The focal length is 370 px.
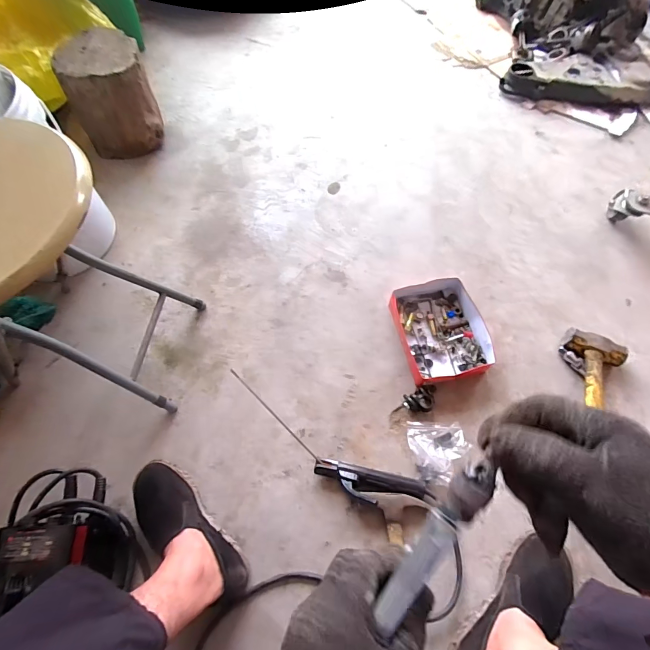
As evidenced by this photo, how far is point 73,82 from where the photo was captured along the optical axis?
2.835ft

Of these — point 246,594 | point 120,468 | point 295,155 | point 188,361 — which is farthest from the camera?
point 295,155

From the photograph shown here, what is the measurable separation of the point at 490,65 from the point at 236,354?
4.023 ft

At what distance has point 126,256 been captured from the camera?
3.016 feet

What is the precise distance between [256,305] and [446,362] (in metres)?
0.426

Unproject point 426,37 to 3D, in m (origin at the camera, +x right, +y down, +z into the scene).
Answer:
(0.345, -0.979, 1.269)

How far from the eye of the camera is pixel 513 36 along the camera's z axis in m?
1.233

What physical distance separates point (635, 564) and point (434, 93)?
4.274 ft

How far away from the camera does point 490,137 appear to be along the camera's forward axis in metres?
1.049

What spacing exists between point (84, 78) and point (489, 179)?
1015mm

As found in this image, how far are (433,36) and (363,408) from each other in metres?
1.290

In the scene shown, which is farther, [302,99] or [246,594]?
[302,99]

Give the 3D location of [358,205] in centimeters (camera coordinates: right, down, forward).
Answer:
(8.6, -30.4, 95.1)

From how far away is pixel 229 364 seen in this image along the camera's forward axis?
774 millimetres

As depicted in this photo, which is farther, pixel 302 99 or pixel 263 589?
pixel 302 99

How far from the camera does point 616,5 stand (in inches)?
42.36

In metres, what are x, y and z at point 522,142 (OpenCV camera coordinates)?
(0.545, -0.504, 1.030)

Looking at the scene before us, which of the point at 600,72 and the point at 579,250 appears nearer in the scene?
the point at 579,250

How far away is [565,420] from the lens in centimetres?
23.5

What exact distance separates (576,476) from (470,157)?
39.80 inches

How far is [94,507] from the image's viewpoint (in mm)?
607

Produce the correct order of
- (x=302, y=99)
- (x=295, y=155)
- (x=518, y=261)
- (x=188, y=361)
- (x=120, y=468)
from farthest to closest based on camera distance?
1. (x=302, y=99)
2. (x=295, y=155)
3. (x=518, y=261)
4. (x=188, y=361)
5. (x=120, y=468)

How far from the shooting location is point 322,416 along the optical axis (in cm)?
73.5
